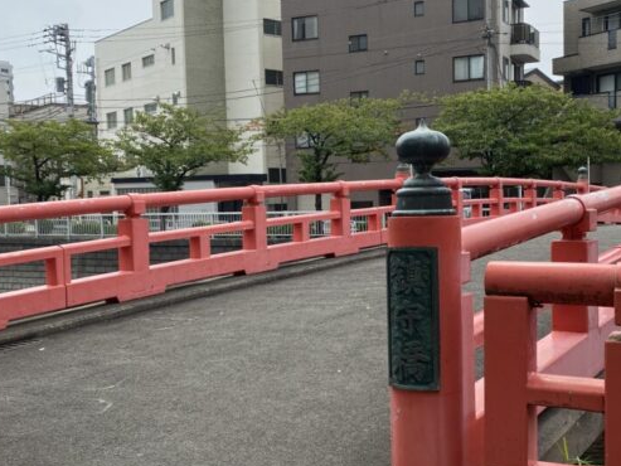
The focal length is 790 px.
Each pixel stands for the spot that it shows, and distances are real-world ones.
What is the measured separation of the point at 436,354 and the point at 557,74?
42.5 meters

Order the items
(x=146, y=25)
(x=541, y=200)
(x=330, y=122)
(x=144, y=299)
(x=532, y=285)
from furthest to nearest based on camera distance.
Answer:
(x=146, y=25), (x=330, y=122), (x=541, y=200), (x=144, y=299), (x=532, y=285)

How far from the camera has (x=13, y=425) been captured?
173 inches

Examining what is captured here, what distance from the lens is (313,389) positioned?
4.68 meters

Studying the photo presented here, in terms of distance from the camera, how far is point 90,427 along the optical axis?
4258 mm

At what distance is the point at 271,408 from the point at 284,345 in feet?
4.78

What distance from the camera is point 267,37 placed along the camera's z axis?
4481cm

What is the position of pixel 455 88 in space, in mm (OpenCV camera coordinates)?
(6894, -6866, 37048)

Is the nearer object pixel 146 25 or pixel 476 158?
pixel 476 158

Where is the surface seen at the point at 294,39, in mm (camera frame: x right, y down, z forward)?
(-803, -10069, 41516)

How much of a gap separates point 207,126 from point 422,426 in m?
36.6

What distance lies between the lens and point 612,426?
2.43 metres

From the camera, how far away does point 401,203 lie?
2763 mm

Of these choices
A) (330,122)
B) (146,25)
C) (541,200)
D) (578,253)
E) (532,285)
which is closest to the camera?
(532,285)

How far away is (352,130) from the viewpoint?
32.5 m

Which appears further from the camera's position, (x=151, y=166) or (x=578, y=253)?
(x=151, y=166)

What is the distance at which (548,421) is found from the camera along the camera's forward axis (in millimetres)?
3719

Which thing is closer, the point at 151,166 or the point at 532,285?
the point at 532,285

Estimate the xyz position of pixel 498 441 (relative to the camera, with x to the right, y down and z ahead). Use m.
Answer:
(0.65, 0.73, 2.68)

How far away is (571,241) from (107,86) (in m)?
52.6

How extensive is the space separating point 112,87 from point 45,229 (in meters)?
27.8

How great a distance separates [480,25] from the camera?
3607 centimetres

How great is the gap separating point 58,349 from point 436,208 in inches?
166
